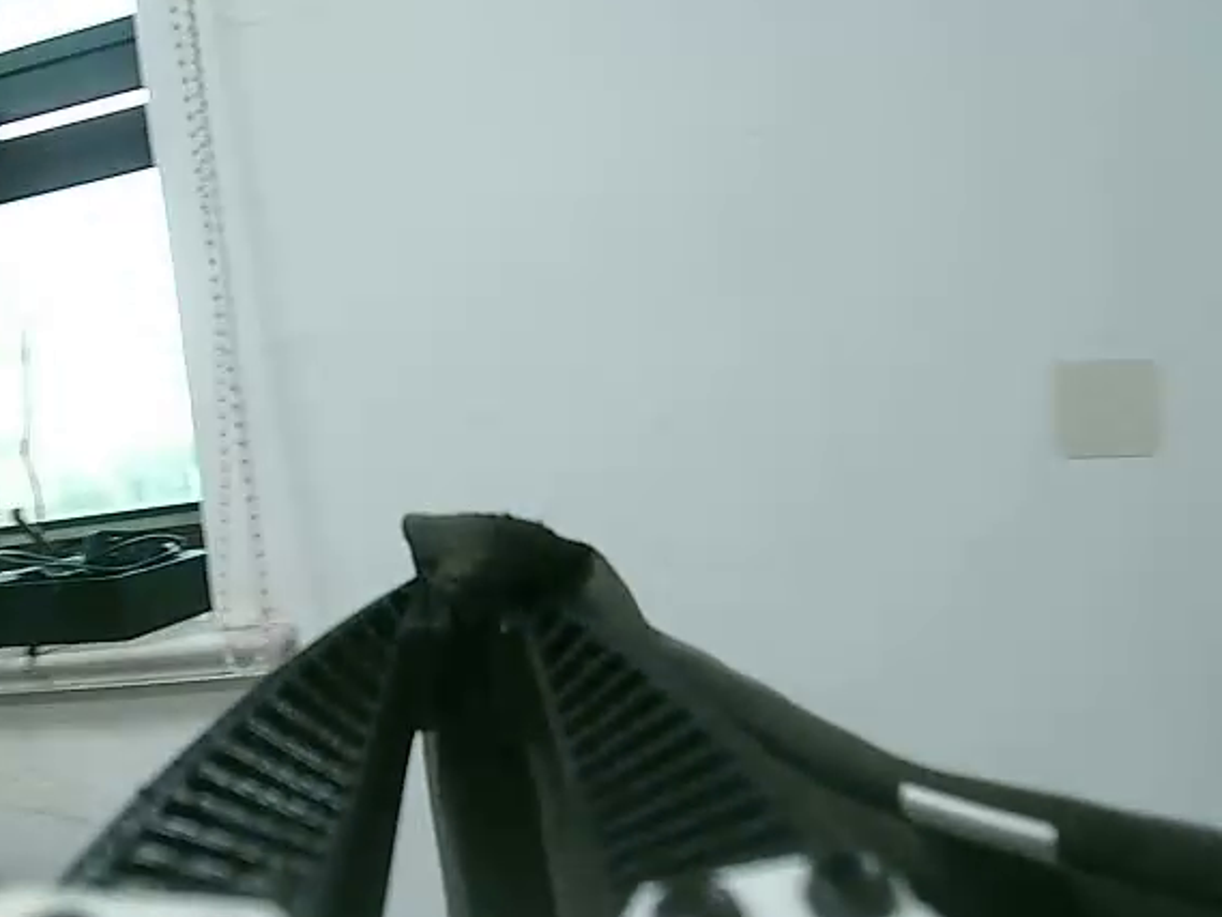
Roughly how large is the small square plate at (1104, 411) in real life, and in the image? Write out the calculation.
Actual size ~ 6.1 cm
Edge pixels: (1107, 359), (1107, 458)
Size in the image = 458 - 359 = 99 px
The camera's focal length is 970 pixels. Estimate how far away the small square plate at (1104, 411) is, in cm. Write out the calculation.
Depth = focal length * actual size / size in the image = 970 * 6.1 / 99 = 59.8 cm
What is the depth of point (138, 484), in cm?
104.2
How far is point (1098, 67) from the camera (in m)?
0.600
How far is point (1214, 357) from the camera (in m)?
0.588
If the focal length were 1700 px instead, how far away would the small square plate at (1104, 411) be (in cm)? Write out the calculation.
Depth = focal length * actual size / size in the image = 1700 * 6.1 / 99 = 104.7 cm
